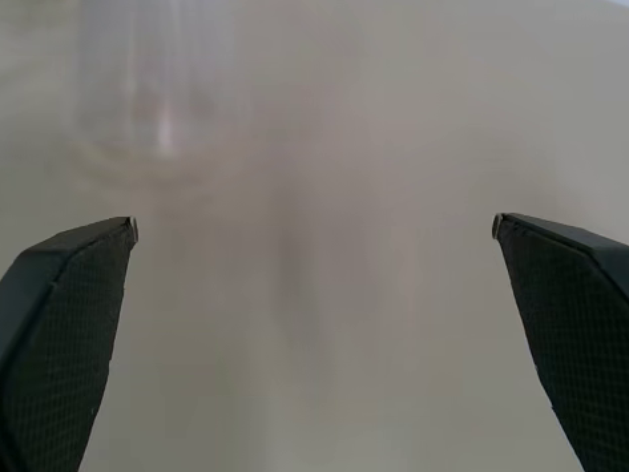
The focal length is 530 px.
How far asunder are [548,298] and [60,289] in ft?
0.236

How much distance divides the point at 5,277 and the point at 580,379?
0.080m

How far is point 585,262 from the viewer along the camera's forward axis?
7.5cm

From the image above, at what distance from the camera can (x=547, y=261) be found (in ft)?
0.279

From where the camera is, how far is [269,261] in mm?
223

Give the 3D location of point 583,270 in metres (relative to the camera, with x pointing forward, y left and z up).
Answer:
(0.076, -0.038, -0.005)

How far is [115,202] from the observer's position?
0.231 meters

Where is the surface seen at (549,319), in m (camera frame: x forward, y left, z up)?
(0.084, -0.037, -0.013)

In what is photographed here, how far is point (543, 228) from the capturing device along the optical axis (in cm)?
8.8

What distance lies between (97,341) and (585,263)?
0.240ft

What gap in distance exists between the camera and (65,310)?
0.069 meters

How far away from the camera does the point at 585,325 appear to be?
7.5 centimetres

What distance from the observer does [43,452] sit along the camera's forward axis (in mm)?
64

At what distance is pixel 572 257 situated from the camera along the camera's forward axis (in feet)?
0.257

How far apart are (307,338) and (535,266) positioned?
0.376 feet

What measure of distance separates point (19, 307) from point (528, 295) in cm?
7.8

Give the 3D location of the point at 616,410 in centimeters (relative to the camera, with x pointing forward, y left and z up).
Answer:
(6.9, -3.8, -2.2)
